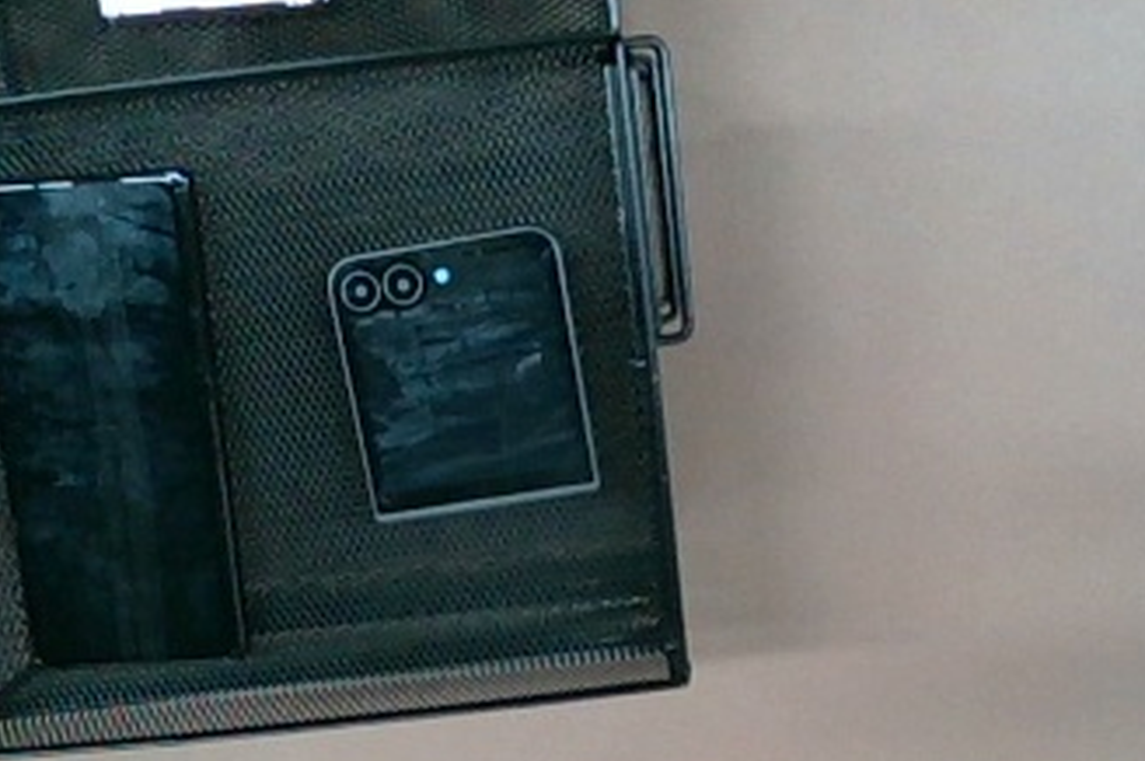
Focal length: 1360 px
Q: Planning a pinch grasp on the small square black phone at (455, 333): how wide is it (millimetres)? A rough figure will do. Number only.
A: 73
Q: Say the depth of the long slim black phone at (85, 267). Measure in millimetres. A rough figure will do. Number only.
A: 412
Q: So how far away from us is the small square black phone at (455, 333) in this picture (millimetres)? A rough figure will do. Number only.
A: 424
